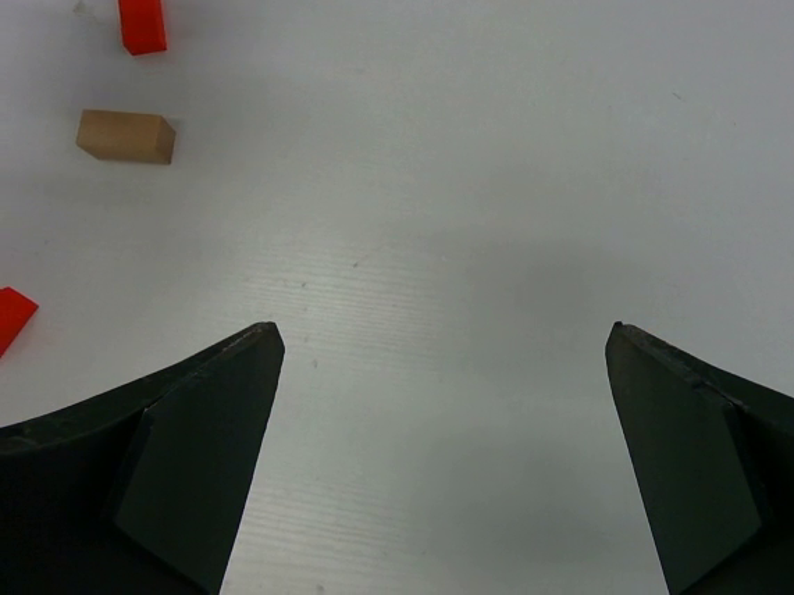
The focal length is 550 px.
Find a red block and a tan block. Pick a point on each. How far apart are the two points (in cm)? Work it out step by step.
Red block: at (143, 35), depth ≈ 37.3 cm
Tan block: at (113, 135), depth ≈ 34.4 cm
Gap across the image ≈ 7.6 cm
Depth gap = 37.3 − 34.4 = 2.9 cm
Distance = √(gap across the image² + depth gap²) = √(7.6² + 2.9²) = 8.1 cm
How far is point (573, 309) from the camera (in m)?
0.363
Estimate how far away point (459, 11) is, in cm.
40.5
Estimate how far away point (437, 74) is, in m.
0.393
